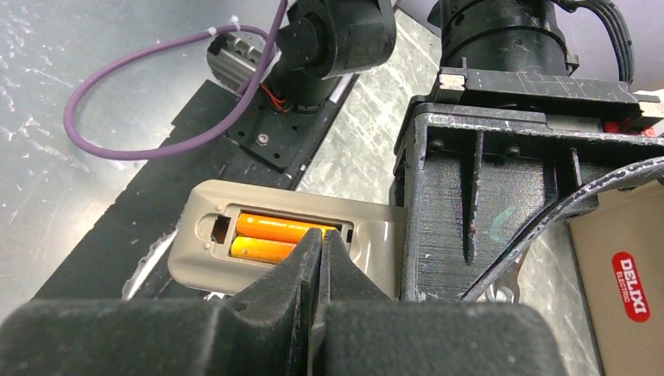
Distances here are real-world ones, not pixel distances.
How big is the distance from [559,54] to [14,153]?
37.6 cm

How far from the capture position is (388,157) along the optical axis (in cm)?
44.2

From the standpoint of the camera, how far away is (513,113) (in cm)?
14.0

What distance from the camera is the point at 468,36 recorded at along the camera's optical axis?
0.572 ft

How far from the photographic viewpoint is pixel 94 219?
0.297 metres

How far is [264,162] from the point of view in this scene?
0.371 m

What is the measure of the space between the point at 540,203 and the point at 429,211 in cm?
4.4

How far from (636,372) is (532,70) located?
42.9 centimetres

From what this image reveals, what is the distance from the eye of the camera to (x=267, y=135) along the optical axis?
0.379 meters

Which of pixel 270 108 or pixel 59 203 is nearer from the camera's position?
pixel 59 203

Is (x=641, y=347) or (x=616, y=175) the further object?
(x=641, y=347)

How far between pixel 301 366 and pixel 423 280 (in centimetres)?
7.6

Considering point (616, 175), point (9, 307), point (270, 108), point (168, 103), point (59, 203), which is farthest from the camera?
point (270, 108)

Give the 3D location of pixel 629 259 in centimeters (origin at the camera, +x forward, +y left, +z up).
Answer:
(42.3, -34.3, -8.2)

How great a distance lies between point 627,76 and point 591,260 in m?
0.406

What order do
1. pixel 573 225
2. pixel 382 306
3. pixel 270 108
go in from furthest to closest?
1. pixel 573 225
2. pixel 270 108
3. pixel 382 306

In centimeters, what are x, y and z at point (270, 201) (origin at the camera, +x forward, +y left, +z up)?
(16.2, 2.6, -0.6)

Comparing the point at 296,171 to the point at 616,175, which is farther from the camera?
the point at 296,171

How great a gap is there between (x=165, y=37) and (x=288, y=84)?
0.138 metres

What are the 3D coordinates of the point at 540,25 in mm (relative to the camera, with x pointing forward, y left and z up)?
(167, -94, 73)

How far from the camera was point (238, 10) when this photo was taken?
1.423 ft

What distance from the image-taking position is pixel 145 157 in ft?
0.911

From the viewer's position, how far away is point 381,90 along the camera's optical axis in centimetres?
48.0
